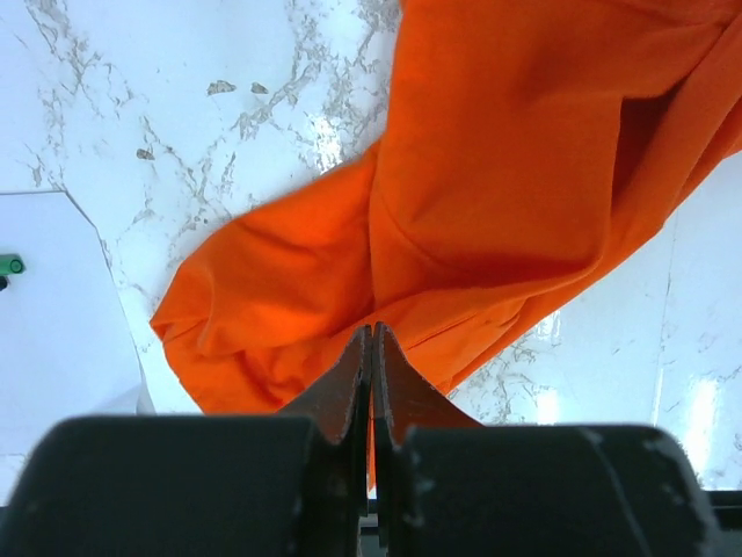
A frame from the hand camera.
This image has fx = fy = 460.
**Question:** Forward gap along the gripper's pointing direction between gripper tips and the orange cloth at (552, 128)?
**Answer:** 12.0 centimetres.

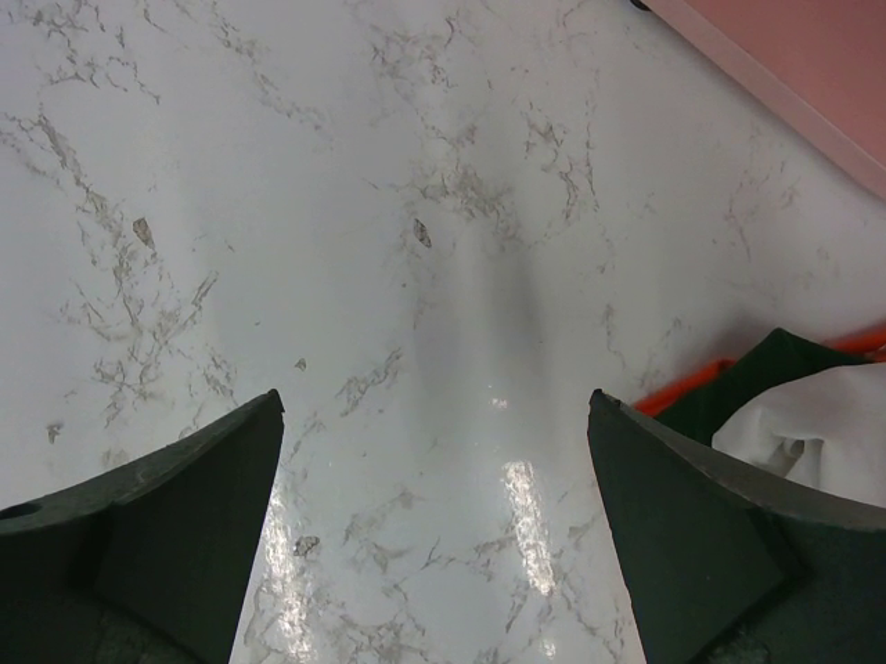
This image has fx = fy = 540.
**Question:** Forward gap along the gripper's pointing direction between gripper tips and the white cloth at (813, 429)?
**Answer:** 1.0 centimetres.

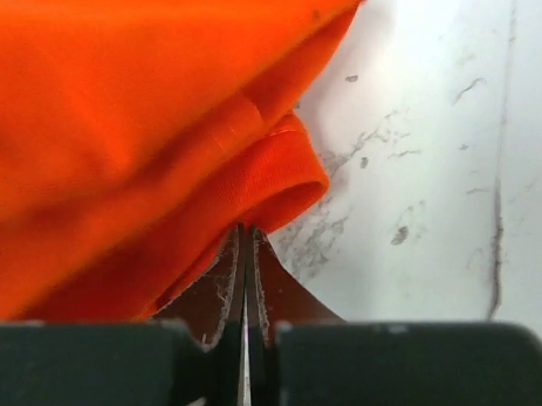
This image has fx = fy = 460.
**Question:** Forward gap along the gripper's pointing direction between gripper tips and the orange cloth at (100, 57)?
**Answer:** 3.6 centimetres.

